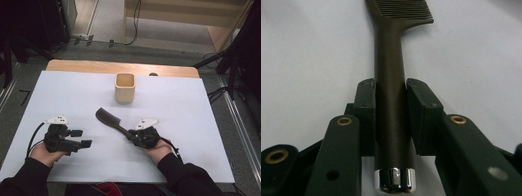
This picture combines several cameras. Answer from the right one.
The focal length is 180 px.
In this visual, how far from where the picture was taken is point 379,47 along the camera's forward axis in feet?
0.356

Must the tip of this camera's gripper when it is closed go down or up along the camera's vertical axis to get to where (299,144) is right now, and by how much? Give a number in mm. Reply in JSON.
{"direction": "down", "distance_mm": 20}

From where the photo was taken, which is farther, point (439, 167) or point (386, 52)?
point (386, 52)

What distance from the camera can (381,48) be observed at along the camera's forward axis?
0.107 metres

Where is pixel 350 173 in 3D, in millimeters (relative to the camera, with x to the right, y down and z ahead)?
(-10, 19, 43)

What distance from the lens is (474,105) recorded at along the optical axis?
0.369ft

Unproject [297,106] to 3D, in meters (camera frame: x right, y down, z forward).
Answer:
(-0.060, 0.005, 0.109)

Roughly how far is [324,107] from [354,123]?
54 millimetres

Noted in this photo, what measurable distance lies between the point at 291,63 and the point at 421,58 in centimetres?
9.5

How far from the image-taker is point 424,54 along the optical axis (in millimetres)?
131

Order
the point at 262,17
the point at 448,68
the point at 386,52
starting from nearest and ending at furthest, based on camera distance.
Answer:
the point at 386,52 < the point at 448,68 < the point at 262,17

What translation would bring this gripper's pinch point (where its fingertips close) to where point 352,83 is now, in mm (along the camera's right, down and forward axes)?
(-27, -16, 5)

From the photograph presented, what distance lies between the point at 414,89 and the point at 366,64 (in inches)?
2.08

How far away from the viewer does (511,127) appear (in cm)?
10.7

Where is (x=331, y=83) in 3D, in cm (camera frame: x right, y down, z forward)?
(-4.1, -1.0, 11.7)

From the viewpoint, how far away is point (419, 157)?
0.092 meters

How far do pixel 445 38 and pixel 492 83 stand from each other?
0.157 feet

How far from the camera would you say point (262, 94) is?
0.112m

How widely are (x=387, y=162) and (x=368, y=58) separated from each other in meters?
0.081

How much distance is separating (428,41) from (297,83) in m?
0.100

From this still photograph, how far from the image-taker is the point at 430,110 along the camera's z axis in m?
0.070

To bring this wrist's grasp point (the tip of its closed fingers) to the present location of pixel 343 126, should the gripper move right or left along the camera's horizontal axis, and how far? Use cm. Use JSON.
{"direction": "left", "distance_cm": 1.7}

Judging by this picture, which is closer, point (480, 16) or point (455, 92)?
point (455, 92)

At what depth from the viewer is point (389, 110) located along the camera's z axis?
3.20 inches

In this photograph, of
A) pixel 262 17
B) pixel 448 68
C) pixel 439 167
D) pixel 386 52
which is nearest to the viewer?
pixel 439 167

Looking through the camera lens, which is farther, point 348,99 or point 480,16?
point 480,16

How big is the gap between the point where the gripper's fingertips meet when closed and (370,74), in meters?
0.028
